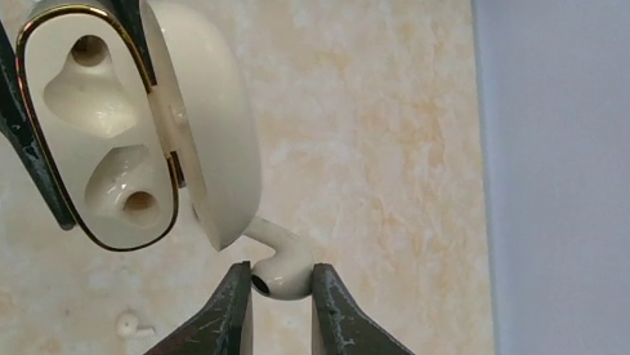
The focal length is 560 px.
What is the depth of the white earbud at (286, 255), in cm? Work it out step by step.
Physical size ≈ 1.5 cm
Opposite edges: (256, 262), (312, 251)
Apparent size = √((312 - 256)² + (262 - 251)²) = 57 px
Depth = focal length × physical size / apparent size = 560 × 1.5 / 57 = 14.7 cm
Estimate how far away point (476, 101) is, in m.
0.667
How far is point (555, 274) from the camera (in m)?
0.639
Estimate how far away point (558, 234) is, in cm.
63.1
